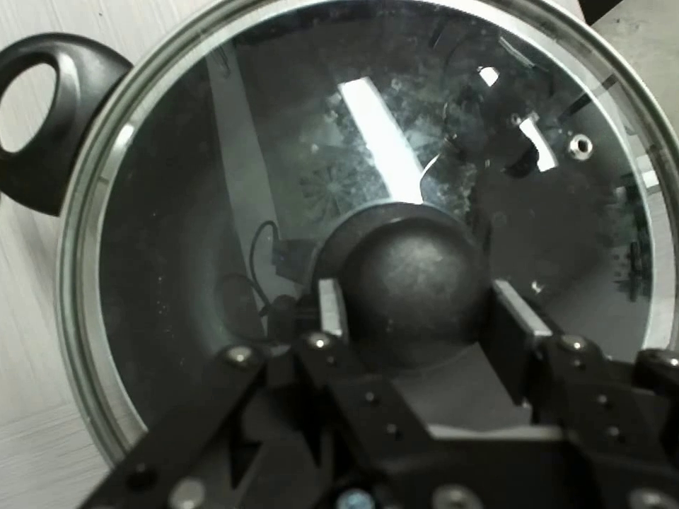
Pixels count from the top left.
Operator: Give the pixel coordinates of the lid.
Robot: (286, 141)
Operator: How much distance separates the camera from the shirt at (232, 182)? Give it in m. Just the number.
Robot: no shirt in this image
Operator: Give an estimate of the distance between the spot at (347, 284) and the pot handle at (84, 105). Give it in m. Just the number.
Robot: 0.153
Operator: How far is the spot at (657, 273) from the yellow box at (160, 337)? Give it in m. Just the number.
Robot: no yellow box in this image
